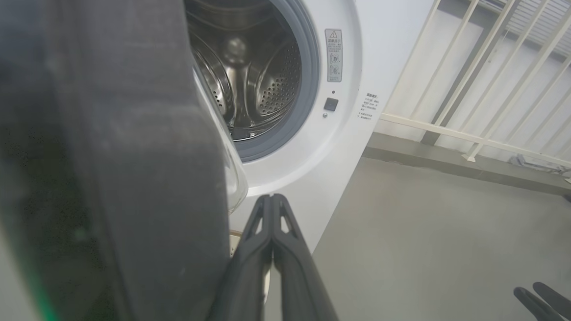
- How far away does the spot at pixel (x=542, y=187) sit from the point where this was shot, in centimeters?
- 144.5cm
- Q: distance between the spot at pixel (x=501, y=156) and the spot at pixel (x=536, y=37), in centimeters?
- 69.7cm
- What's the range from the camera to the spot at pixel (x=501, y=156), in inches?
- 59.4in
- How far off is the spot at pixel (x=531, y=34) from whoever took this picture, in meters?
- 1.129m
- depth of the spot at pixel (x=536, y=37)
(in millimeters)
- 1129mm
